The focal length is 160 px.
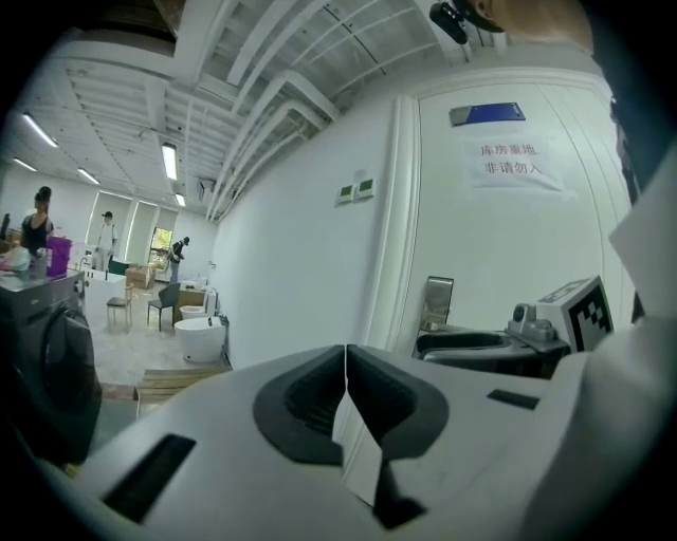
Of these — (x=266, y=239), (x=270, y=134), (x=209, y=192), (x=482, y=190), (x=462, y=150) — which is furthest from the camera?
(x=209, y=192)

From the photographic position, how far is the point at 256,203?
1.676 meters

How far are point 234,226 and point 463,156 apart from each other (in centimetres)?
294.4

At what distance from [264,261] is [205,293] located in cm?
202.6

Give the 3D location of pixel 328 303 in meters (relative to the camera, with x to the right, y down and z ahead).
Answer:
(-0.054, 0.151, 0.667)

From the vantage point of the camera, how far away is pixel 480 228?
13.84 inches

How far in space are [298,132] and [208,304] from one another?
2627 millimetres

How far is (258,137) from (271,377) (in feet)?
5.876

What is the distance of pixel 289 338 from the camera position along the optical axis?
817 millimetres

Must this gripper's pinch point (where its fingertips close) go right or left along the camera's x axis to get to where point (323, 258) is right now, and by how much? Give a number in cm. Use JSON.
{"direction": "left", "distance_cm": 9.2}

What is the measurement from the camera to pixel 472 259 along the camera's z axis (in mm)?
360

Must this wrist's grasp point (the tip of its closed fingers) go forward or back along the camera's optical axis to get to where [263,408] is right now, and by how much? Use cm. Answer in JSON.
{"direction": "back", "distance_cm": 6.9}

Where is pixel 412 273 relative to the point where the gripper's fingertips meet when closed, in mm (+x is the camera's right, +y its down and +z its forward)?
(211, -39, 359)

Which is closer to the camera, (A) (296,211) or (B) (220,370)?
(A) (296,211)

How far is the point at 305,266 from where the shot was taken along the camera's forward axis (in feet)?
2.698

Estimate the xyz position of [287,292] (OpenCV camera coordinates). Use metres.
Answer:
(-0.316, 0.140, 0.903)

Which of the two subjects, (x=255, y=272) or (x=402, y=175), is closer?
(x=402, y=175)

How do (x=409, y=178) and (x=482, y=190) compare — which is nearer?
(x=482, y=190)

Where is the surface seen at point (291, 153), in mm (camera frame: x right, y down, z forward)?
(-479, -1107, 1309)

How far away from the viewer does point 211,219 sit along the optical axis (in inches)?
134.91

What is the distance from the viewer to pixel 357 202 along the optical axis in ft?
2.161

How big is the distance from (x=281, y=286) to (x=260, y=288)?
343 millimetres

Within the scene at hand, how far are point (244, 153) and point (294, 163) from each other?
0.737 meters

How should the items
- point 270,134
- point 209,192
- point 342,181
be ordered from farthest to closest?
point 209,192, point 270,134, point 342,181

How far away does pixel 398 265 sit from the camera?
49.2 centimetres

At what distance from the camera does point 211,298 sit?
212.0cm

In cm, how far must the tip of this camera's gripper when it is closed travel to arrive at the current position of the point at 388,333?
42.2
